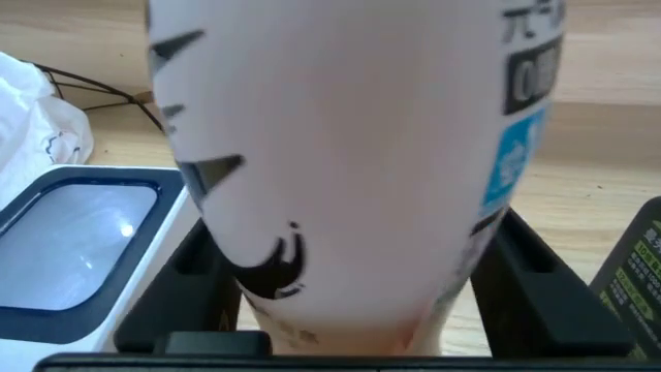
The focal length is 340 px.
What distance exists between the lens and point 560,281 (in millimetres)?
76

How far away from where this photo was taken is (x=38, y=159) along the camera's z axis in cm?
25.3

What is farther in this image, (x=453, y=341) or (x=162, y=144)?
(x=162, y=144)

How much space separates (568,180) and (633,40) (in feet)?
0.61

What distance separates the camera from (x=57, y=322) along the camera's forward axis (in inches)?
4.72

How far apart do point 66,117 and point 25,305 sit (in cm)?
24.3

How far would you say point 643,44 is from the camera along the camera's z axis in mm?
334

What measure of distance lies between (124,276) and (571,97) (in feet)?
1.47

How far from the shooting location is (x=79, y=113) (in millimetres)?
333

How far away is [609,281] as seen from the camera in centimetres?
11.8

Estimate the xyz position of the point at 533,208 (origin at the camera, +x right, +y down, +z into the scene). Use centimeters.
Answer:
(14.8, 1.7, 24.6)

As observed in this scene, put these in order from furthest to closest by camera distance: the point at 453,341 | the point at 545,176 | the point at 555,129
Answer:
1. the point at 555,129
2. the point at 545,176
3. the point at 453,341

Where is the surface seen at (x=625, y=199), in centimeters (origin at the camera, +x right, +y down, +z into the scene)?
(22.2, 1.2, 25.2)

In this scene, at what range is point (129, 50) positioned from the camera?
45.0 cm

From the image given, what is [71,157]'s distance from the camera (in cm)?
28.3

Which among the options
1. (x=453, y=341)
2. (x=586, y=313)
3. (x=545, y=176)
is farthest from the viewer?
(x=545, y=176)

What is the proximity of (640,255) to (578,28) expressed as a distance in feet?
1.07

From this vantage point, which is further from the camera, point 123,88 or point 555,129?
point 123,88

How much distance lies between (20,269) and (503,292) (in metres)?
0.18

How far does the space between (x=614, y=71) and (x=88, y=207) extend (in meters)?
0.48

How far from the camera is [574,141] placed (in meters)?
0.31

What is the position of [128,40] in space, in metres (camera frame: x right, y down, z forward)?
(-0.268, -0.190, 0.441)

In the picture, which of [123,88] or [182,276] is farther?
[123,88]
